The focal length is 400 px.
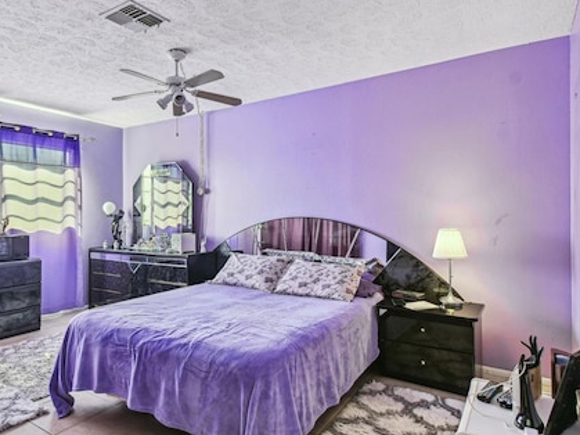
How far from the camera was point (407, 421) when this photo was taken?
2606 millimetres

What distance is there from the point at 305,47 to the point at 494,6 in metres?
1.25

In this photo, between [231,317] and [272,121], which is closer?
[231,317]

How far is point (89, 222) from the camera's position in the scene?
17.1 ft

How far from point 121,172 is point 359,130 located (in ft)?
11.7

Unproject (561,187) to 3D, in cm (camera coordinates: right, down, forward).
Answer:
(195, -22, 314)

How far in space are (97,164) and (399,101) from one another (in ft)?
12.9

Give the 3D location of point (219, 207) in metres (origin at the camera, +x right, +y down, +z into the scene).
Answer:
(-0.87, -0.13, 4.79)

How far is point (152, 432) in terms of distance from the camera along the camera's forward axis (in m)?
2.35

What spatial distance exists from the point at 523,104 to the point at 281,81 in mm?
1991

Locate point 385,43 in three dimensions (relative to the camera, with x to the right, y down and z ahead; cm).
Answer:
(70, -130, 309)

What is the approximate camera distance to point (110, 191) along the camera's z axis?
548 centimetres

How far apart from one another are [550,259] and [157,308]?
290 cm

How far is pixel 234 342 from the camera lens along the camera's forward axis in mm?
2147

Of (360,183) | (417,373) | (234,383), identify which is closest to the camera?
(234,383)

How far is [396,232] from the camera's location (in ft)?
12.2

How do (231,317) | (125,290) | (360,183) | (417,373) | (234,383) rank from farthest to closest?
1. (125,290)
2. (360,183)
3. (417,373)
4. (231,317)
5. (234,383)

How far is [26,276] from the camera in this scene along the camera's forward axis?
410cm

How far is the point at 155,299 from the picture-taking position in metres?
3.06

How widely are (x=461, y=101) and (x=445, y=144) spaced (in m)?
0.37

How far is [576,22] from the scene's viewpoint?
2729mm

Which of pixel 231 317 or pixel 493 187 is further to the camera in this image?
pixel 493 187
